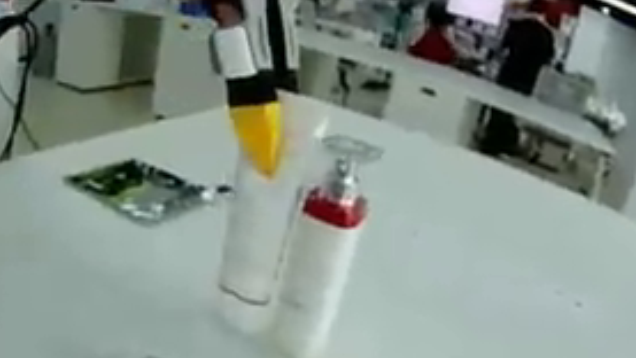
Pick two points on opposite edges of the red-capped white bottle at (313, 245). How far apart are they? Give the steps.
Physical size ≈ 4.5 cm
Opposite edges: (289, 238), (355, 257)
Size in the image = sqrt((355 - 289)^2 + (257 - 238)^2) = 69 px
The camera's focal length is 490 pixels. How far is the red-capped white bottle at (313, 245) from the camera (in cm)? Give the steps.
Depth = focal length * physical size / size in the image = 490 * 4.5 / 69 = 32.0 cm
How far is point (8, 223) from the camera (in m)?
0.44
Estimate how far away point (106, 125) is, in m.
2.99
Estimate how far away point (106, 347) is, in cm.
32.8
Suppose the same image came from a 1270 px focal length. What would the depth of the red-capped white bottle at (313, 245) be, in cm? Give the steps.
Depth = focal length * physical size / size in the image = 1270 * 4.5 / 69 = 82.8 cm
